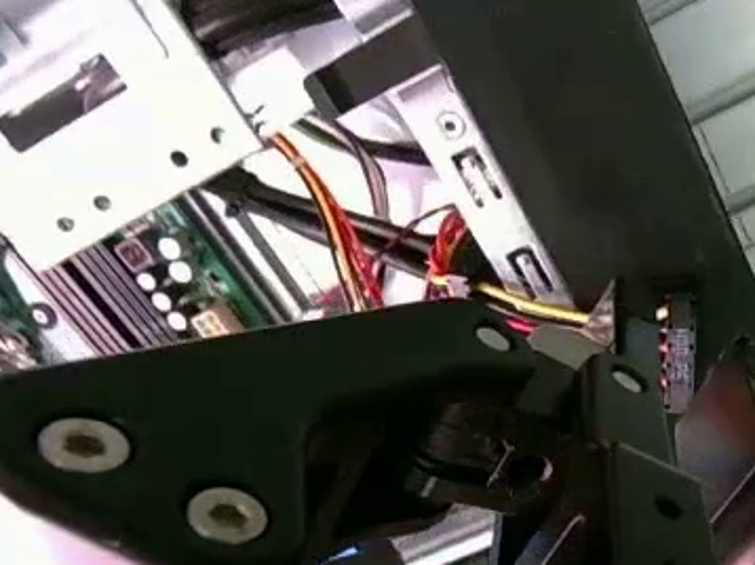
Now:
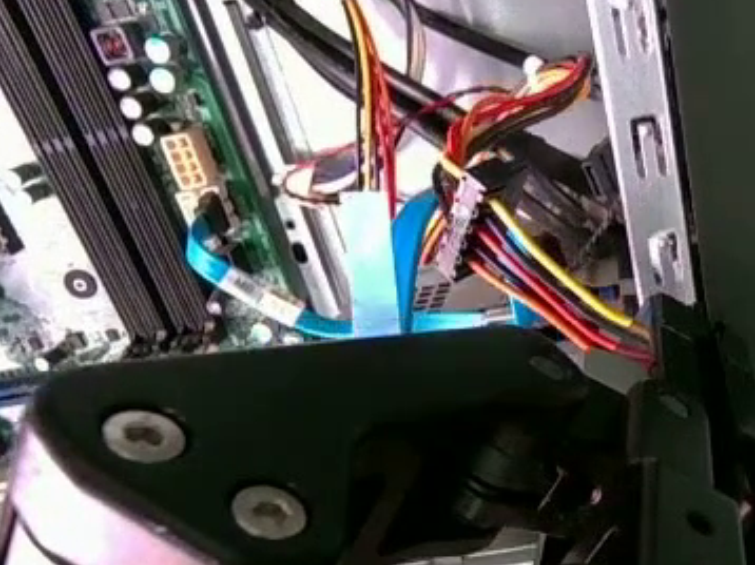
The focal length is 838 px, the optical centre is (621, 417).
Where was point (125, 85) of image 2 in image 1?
[152, 284]
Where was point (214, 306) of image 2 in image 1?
hidden
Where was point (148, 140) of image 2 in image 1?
[183, 324]
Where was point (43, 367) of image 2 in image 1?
hidden
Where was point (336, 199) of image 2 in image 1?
hidden
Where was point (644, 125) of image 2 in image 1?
[521, 253]
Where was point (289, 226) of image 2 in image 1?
hidden
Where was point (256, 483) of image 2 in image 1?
on the gripper
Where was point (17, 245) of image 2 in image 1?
hidden
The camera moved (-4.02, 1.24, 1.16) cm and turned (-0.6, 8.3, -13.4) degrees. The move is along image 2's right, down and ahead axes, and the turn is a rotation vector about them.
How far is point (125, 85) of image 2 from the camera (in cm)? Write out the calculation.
In image 1: (152, 284)
Lens distortion: small
Without the rotation = (152, 284) rotated by (0.6, -8.3, 13.4) degrees = (28, 131)
Disparity in x = 28 − 125 = -97 px
Pixels from centre = 28 − 621 = -593 px
Depth = (focal length × move right − pixels from centre × move ahead) / disparity = (838 × (-4.02) − (-593) × 1.16) / (-97) = (-3368.76 − (-687.88)) / (-97) = -2680.88 / (-97) = 27.6 cm
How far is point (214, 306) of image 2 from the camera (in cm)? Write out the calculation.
In image 1: hidden, so can't triangulate
Depth by eye ≈ 32.2 cm
